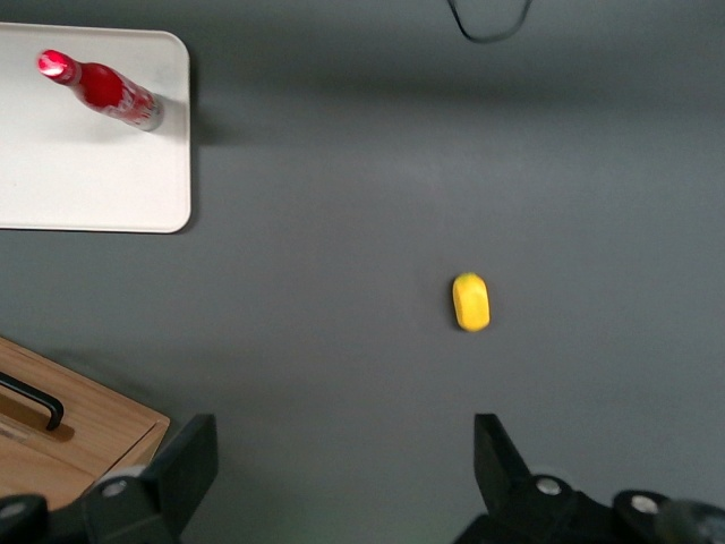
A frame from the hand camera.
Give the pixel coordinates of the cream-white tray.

(79, 170)

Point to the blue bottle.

I don't see any blue bottle in this image.

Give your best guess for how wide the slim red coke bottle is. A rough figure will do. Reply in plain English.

The width of the slim red coke bottle is 2 inches.

